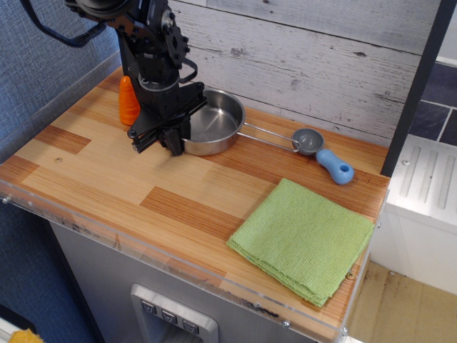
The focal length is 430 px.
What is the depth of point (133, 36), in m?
0.367
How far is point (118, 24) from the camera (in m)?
0.338
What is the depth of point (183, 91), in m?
0.471
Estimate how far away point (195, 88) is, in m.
0.472
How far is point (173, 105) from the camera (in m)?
0.447
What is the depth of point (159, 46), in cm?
39.4
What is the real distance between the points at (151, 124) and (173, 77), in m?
0.057
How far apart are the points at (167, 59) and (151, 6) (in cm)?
6.8
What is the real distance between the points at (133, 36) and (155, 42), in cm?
3.4
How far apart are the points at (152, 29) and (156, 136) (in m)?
0.143
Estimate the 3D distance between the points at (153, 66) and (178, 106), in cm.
6.4
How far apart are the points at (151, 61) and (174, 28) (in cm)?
3.6
